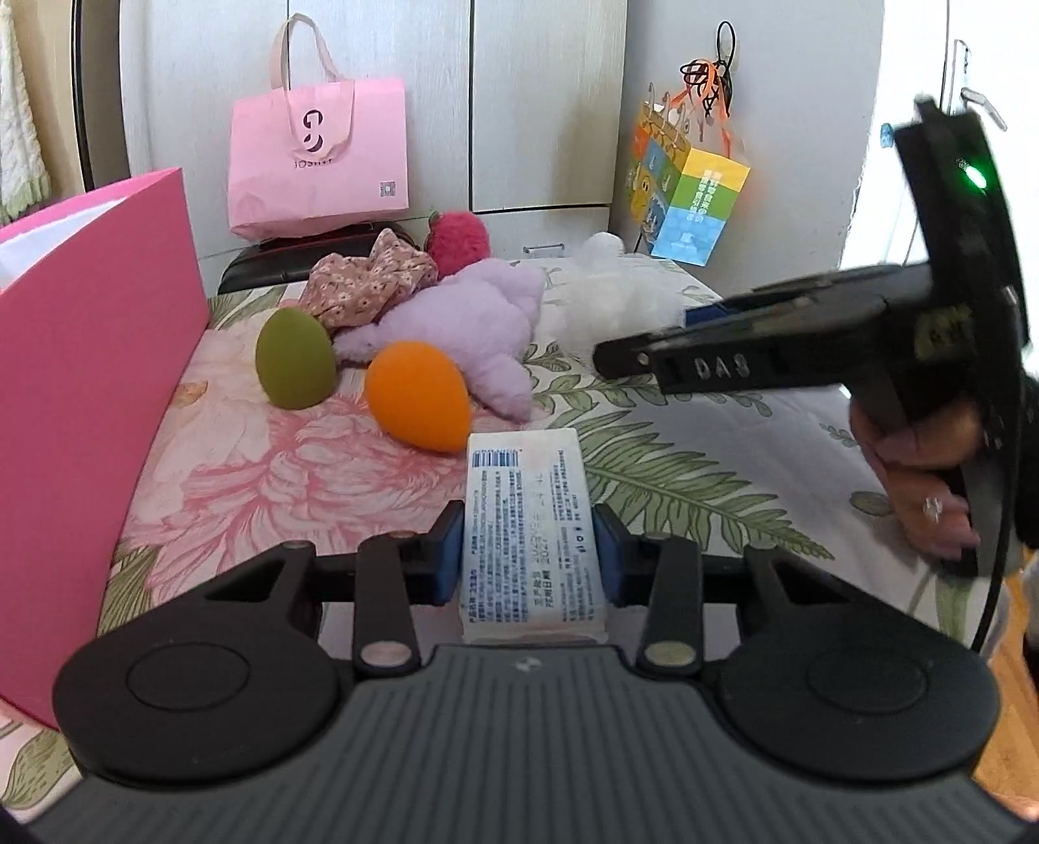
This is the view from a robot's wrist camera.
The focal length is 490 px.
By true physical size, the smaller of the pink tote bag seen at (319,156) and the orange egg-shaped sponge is the orange egg-shaped sponge.
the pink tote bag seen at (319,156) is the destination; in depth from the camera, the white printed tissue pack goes farther
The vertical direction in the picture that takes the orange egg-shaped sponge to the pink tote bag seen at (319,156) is up.
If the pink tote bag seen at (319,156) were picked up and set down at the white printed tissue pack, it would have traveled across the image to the right.
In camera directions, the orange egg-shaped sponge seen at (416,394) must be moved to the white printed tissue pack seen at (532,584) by 4.4 cm to the right, 5.1 cm down and 6.6 cm back.
